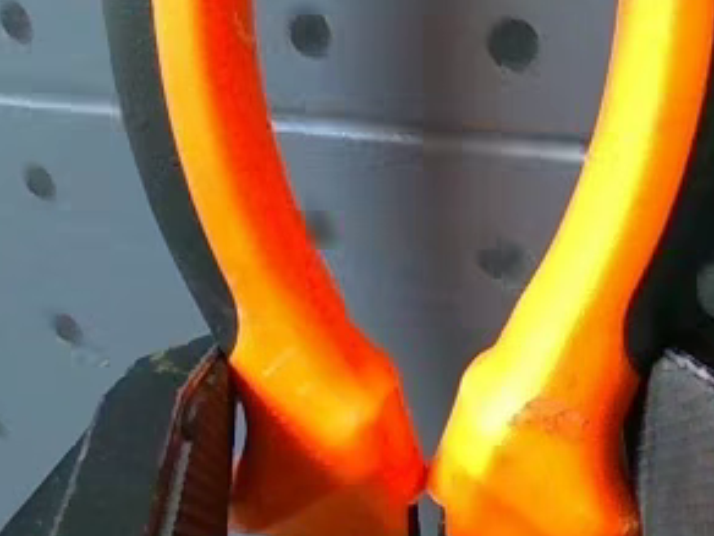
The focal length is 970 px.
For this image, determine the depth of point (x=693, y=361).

Approx. 0.083 m.

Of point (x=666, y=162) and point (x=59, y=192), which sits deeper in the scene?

Point (x=59, y=192).

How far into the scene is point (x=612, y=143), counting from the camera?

Approx. 0.080 m.

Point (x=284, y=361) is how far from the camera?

Approx. 0.086 m.

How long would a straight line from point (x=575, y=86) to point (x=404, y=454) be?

Approx. 0.042 m.

